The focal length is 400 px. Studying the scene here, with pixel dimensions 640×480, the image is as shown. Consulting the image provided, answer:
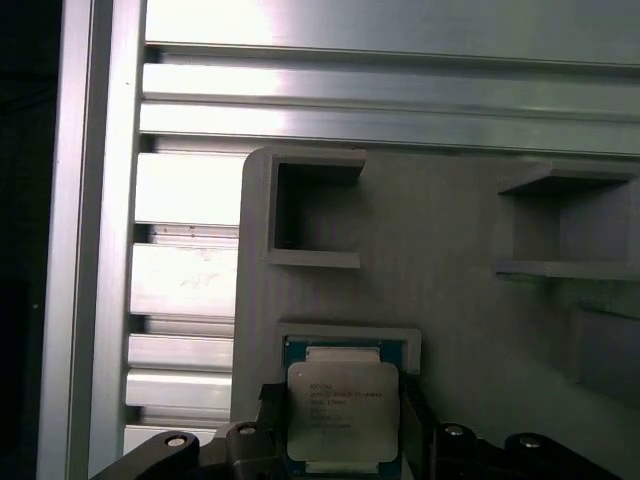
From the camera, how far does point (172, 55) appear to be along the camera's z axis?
0.583 ft

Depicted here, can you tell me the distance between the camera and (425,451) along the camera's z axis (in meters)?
0.111

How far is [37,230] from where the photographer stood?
1.009 meters

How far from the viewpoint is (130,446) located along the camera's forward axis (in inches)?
6.72

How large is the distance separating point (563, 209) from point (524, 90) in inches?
2.22

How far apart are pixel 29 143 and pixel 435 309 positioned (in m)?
1.187

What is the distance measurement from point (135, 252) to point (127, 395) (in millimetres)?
63

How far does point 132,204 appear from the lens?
17.5 centimetres

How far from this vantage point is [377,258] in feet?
0.546

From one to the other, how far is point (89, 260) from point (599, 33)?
0.812 ft

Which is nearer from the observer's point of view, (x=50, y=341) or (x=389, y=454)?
(x=389, y=454)

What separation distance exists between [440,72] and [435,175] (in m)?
0.048

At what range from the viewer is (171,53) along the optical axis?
0.178 metres

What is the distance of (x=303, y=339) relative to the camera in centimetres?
15.4

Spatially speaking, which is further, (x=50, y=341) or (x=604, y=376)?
(x=50, y=341)

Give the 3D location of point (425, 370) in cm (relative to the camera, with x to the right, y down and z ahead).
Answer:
(4.5, 5.3, 16.5)

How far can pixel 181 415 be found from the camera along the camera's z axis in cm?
17.3

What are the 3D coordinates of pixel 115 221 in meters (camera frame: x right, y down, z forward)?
(-0.089, -0.010, 0.174)

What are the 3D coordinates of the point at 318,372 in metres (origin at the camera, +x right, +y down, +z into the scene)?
(0.000, 0.049, 0.150)

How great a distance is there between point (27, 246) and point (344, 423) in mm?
1145

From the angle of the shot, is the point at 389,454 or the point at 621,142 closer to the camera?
the point at 389,454
